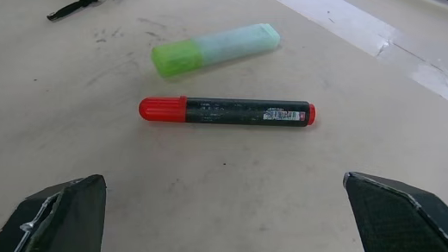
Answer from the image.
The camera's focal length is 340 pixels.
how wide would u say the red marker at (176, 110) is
~15 millimetres

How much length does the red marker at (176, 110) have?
~107 millimetres

